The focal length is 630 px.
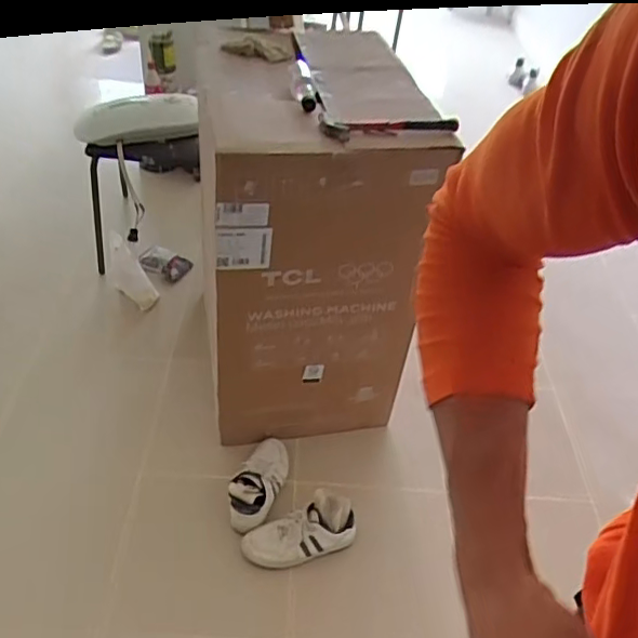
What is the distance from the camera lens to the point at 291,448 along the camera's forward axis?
79.82 inches

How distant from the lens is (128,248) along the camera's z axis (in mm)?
2164

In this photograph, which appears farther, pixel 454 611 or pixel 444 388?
pixel 454 611

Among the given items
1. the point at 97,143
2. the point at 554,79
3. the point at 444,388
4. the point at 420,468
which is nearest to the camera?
the point at 554,79

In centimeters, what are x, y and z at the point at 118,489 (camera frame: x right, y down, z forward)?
(-58.0, 49.3, 183.0)

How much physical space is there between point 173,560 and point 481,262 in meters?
1.40

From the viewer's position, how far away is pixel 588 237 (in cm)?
33.0

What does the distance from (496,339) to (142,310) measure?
199.2 cm

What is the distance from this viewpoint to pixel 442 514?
1740 millimetres

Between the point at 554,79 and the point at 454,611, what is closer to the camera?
the point at 554,79

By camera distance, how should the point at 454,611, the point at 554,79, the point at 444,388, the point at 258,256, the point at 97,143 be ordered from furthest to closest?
the point at 97,143
the point at 454,611
the point at 258,256
the point at 444,388
the point at 554,79

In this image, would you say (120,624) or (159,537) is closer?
(120,624)

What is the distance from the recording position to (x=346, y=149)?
1273 millimetres

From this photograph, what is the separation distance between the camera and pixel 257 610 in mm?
1470

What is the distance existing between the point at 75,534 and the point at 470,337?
5.457 ft

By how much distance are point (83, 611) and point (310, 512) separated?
0.65 meters

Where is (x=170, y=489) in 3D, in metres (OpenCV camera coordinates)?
(-0.420, 0.481, 1.785)

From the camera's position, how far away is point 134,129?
203.1cm

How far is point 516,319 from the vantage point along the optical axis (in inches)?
16.61

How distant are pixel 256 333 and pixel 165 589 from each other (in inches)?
25.62

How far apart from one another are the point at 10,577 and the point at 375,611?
37.13 inches

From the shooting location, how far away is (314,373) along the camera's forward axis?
67.35 inches

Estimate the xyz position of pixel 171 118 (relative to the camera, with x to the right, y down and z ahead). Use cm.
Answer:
(-47.7, -64.8, 205.2)
